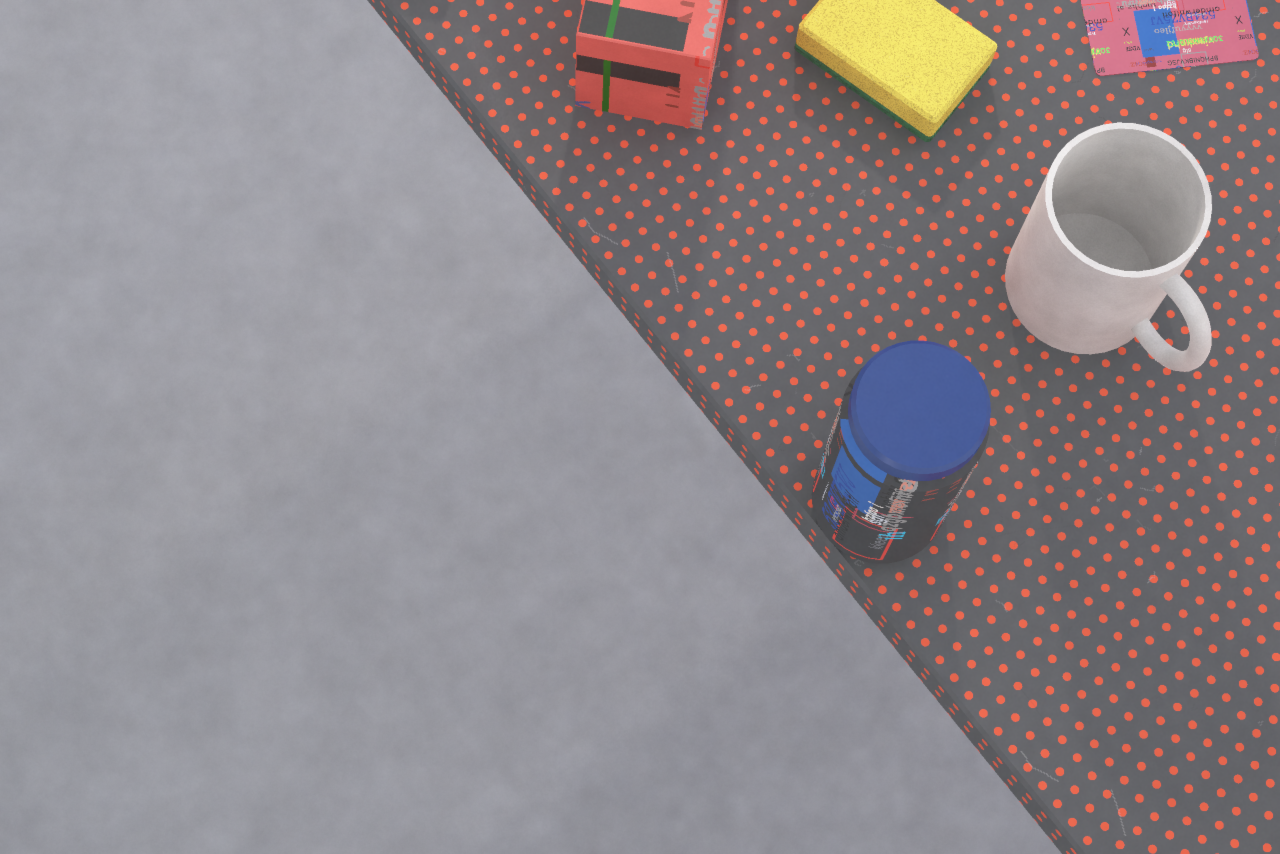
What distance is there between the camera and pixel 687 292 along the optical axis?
47.22 inches

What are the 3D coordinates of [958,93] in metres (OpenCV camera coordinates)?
(0.159, -0.166, 1.209)

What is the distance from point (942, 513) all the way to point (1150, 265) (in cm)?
20.2

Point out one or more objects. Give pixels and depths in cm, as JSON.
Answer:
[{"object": "mug", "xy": [1120, 225], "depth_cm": 121.3}]

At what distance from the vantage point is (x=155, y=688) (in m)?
2.08

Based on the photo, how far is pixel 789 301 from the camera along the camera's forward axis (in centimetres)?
120.0

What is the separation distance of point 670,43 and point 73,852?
1.15m

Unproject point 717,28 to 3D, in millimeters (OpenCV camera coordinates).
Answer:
(37, -191, 1160)

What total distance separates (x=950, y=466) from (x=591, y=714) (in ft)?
3.62

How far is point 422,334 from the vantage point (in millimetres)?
2184

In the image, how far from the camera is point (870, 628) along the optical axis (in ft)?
6.94

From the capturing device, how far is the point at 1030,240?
1143 millimetres

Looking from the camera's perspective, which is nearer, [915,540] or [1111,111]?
[915,540]

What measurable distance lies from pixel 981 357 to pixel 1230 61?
0.694ft

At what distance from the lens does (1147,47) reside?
4.091 feet

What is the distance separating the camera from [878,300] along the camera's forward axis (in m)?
1.20

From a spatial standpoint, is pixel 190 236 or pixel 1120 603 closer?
pixel 1120 603

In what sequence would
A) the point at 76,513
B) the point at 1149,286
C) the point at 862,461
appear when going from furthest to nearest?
1. the point at 76,513
2. the point at 1149,286
3. the point at 862,461
